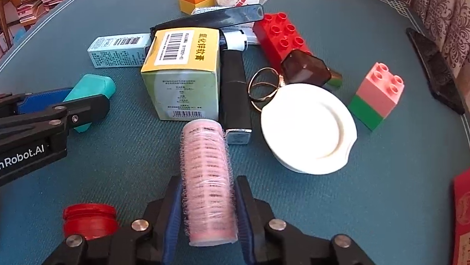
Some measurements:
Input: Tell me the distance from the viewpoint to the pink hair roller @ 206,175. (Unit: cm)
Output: About 11.1cm.
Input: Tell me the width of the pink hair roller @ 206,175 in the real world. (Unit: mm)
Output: Probably around 25mm.
